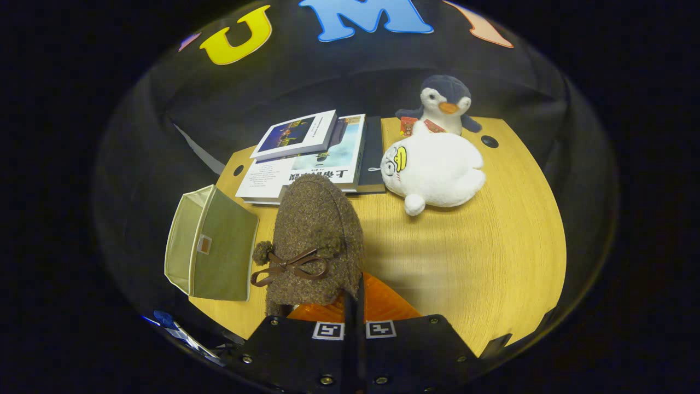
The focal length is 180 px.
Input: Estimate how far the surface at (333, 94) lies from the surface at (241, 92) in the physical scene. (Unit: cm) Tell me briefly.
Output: Close to 38.7 centimeters.
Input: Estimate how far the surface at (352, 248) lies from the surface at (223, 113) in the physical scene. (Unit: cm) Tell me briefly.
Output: Close to 88.9 centimeters.
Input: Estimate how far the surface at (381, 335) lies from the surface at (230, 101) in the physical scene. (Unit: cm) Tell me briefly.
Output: Close to 89.4 centimeters.
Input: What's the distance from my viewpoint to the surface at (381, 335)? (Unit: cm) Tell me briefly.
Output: About 5.6 centimeters.
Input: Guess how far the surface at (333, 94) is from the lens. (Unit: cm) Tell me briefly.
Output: The depth is 50.6 centimeters.
